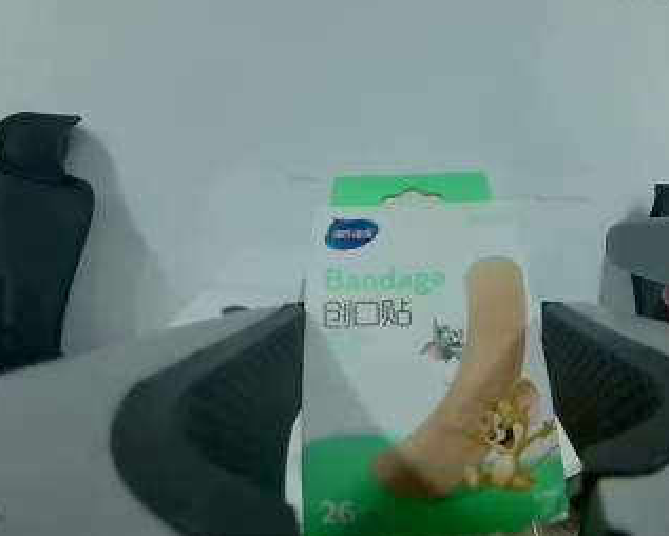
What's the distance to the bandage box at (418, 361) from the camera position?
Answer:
9 centimeters.
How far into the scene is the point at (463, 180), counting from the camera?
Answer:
10 centimeters.
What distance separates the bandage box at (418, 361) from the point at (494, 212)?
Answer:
5 centimeters.
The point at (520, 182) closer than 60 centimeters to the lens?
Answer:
No.
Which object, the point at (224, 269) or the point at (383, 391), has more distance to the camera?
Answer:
The point at (224, 269).
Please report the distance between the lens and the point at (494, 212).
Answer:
9 centimeters.
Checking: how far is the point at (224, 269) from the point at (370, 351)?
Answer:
84 centimeters.
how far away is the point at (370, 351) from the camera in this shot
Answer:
9 centimeters.
